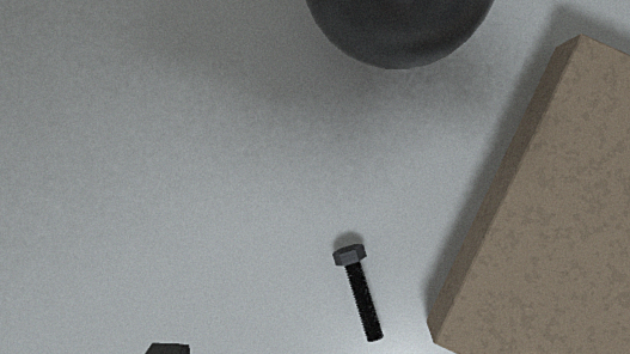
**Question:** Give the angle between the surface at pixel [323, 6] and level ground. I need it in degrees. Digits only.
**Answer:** 63

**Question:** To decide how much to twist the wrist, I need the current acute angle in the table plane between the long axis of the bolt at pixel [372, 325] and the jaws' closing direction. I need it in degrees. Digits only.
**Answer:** 71

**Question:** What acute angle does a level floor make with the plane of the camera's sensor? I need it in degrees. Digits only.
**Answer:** 6

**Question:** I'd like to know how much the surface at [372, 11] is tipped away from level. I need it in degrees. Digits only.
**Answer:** 39

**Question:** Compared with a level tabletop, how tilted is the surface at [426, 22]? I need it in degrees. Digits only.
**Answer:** 48

